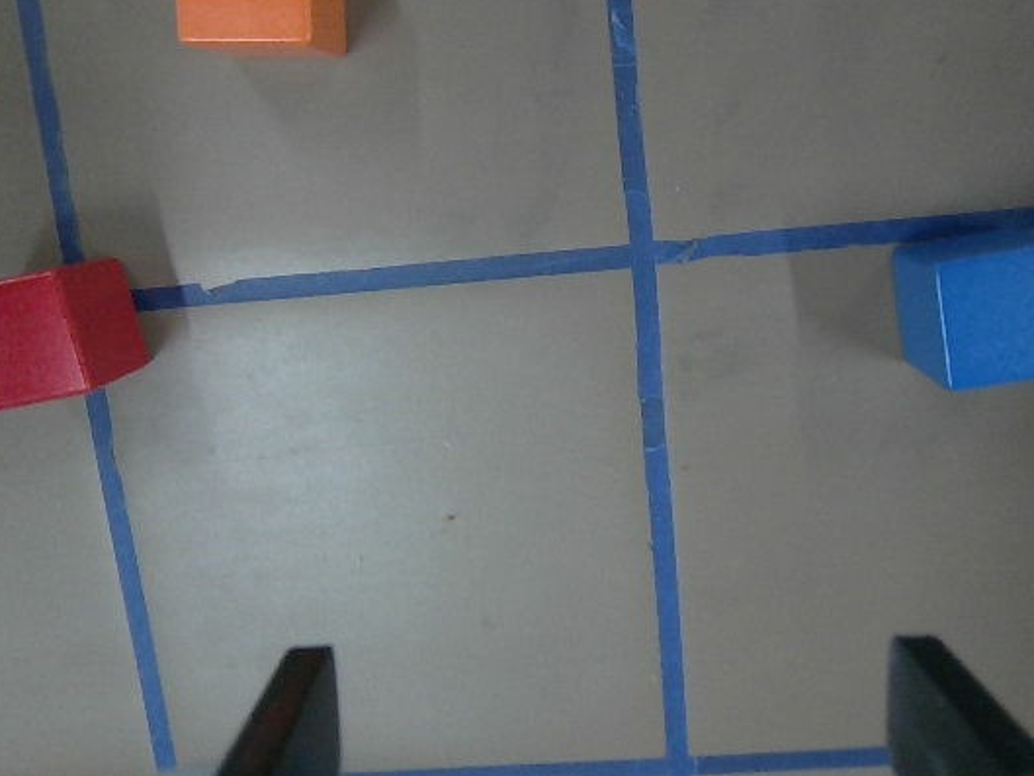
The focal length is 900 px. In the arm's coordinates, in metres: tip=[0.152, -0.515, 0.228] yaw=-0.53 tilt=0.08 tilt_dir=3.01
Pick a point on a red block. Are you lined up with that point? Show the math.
Red block: at (42, 335)
Spot straight below the gripper: (606, 402)
Offset right in the picture ~ -0.218 m
Offset up in the picture ~ 0.037 m
Picture right, in the arm's axes = (cos(yaw), sin(yaw)) = (cos(-0.53), sin(-0.53)) = (0.863, -0.506)
Picture up, in the arm's axes = (-sin(yaw), cos(yaw)) = (0.506, 0.863)
Move = offset right * picture right + offset up * picture up = -0.218 * (0.863, -0.506) + 0.037 * (0.506, 0.863) = (-0.169, 0.142) m
New position = tip + move = (0.152, -0.515) + (-0.169, 0.142) = (-0.017, -0.373) m
Distance to move = sqrt((-0.169)**2 + 0.142**2) = 0.221 m
Lined up (within 0.02 m)? 0.221 >= 0.02, so no
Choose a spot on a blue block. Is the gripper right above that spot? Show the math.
Blue block: at (986, 300)
Spot straight below the gripper: (606, 402)
Offset right in the picture ~ 0.137 m
Offset up in the picture ~ 0.048 m
Picture right, in the arm's axes = (cos(yaw), sin(yaw)) = (cos(-0.53), sin(-0.53)) = (0.863, -0.506)
Picture up, in the arm's axes = (-sin(yaw), cos(yaw)) = (0.506, 0.863)
Move = offset right * picture right + offset up * picture up = 0.137 * (0.863, -0.506) + 0.048 * (0.506, 0.863) = (0.143, -0.028) m
New position = tip + move = (0.152, -0.515) + (0.143, -0.028) = (0.295, -0.543) m
Distance to move = sqrt(0.143**2 + (-0.028)**2) = 0.146 m
Lined up (within 0.02 m)? 0.146 >= 0.02, so no
